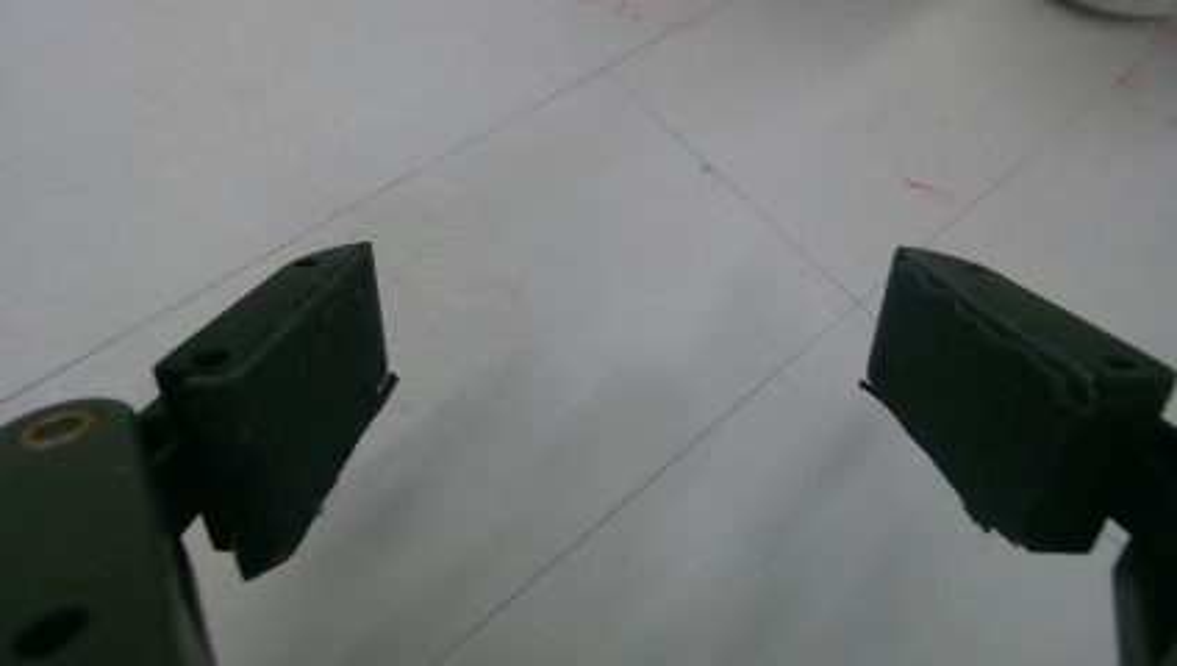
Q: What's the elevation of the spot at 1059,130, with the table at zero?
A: 0.0 centimetres
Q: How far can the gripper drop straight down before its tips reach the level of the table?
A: 2.5 centimetres
